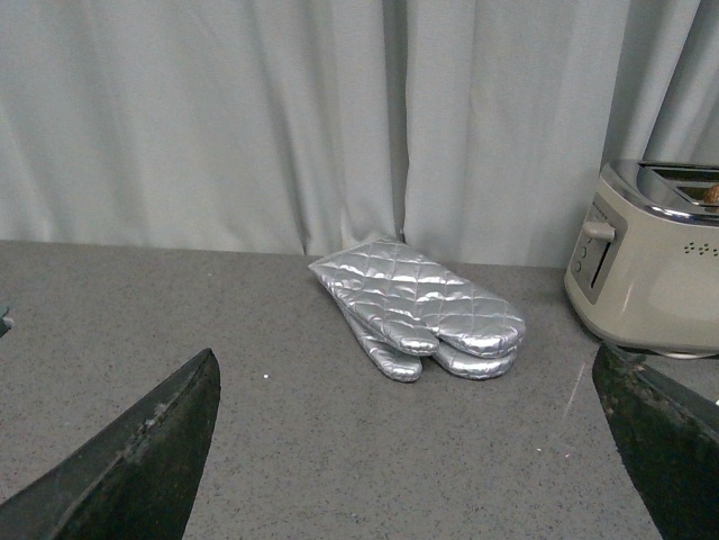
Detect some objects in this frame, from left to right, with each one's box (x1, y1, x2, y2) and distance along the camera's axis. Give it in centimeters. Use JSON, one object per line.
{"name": "gray curtain", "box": [0, 0, 719, 267], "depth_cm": 59.5}
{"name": "silver oven mitt", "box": [310, 238, 525, 359], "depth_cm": 55.7}
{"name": "silver oven mitt", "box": [338, 304, 517, 382], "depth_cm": 48.3}
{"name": "beige toaster", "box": [564, 161, 719, 358], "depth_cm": 47.4}

